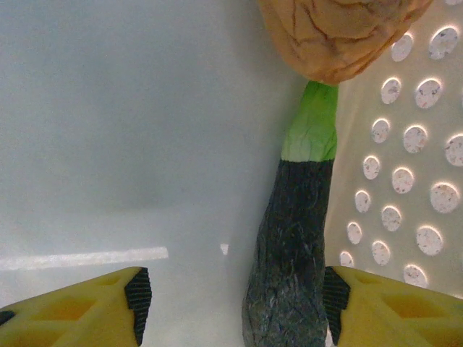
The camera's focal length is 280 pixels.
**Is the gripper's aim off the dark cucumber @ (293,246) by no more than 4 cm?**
yes

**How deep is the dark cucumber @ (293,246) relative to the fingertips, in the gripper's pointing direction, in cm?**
Close to 1.8 cm.

